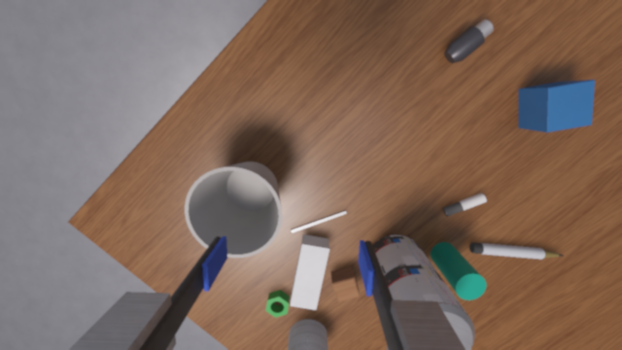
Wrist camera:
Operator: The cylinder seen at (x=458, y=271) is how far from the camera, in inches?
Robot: 11.3
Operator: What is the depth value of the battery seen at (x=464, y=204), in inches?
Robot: 12.5
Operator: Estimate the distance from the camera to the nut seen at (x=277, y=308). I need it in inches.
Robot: 14.0
